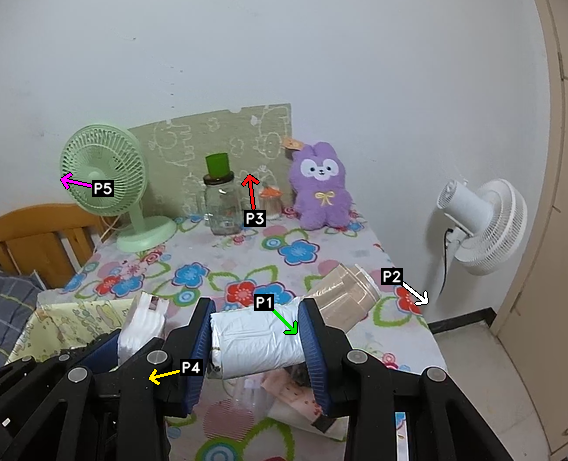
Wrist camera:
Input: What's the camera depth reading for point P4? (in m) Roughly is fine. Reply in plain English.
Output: It's roughly 0.06 m from the lens.
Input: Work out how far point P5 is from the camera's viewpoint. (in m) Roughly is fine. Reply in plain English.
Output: 0.45 m or so.
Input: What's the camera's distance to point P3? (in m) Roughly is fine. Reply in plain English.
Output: It's roughly 0.72 m from the lens.
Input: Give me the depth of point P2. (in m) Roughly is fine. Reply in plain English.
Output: Roughly 1.00 m.
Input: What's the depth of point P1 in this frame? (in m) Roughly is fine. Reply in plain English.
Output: It's roughly 0.11 m from the lens.
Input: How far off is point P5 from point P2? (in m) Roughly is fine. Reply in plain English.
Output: Roughly 1.30 m in a straight line.
